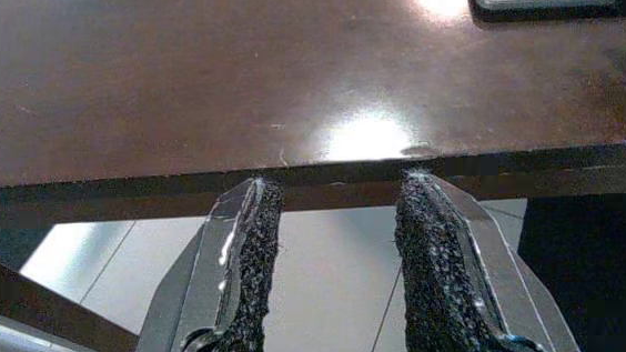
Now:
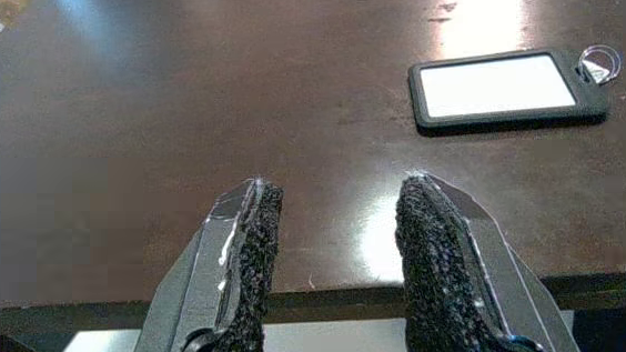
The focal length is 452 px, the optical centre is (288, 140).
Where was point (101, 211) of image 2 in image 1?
[39, 88]
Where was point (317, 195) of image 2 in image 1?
[290, 70]
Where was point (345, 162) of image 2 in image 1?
[322, 37]
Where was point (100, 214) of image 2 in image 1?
[38, 92]
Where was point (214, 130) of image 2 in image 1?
[172, 3]
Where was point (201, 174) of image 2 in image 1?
[157, 49]
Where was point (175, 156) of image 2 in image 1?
[126, 30]
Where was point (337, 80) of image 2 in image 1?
out of view
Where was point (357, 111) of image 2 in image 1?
out of view
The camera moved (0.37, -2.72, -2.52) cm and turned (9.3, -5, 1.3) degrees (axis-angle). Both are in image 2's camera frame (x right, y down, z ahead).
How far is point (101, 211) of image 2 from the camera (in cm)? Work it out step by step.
Match in image 1: (39, 88)
Lens distortion: small
Without the rotation = (39, 88) rotated by (-9.3, 5, -1.3) degrees = (89, 167)
Disparity in y = 167 - 211 = -44 px
Pixels from centre = 167 - 140 = 27 px
Depth = (focal length × move down - pixels from centre × move ahead) / disparity = (452 × (-2.72) - 27 × (-2.52)) / (-44) = (-1229.44 - (-68.04)) / (-44) = -1161.4 / (-44) = 26.4 cm
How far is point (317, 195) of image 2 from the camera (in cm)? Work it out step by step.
Match in image 1: (290, 70)
Lens distortion: small
Without the rotation = (290, 70) rotated by (-9.3, 5, -1.3) degrees = (329, 143)
Disparity in y = 143 - 195 = -52 px
Pixels from centre = 143 - 140 = 3 px
Depth = (focal length × move down - pixels from centre × move ahead) / disparity = (452 × (-2.72) - 3 × (-2.52)) / (-52) = (-1229.44 - (-7.56)) / (-52) = -1221.88 / (-52) = 23.5 cm
